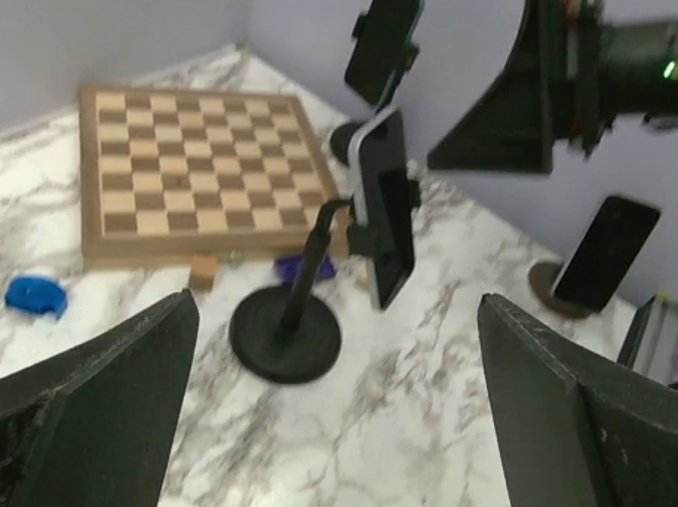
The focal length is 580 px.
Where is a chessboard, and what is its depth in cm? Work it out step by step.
Pixel: (190, 174)
Edge pixels: (80, 176), (331, 176)
Apparent span = 331 - 80 = 251 px
Actual span: about 28.6 cm
Depth = focal length * actual span / apparent span = 580 * 28.6 / 251 = 66.1 cm
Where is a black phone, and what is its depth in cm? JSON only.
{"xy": [389, 22], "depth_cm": 67.4}
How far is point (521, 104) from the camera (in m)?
0.329
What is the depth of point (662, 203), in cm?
73.2
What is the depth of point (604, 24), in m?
0.330
